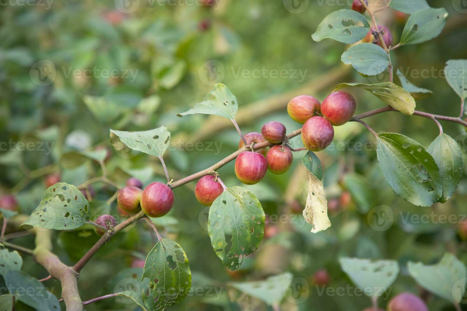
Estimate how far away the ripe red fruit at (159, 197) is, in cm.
88.2
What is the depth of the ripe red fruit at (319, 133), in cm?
87.9
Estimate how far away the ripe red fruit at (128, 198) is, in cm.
90.2
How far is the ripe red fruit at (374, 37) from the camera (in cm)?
93.0
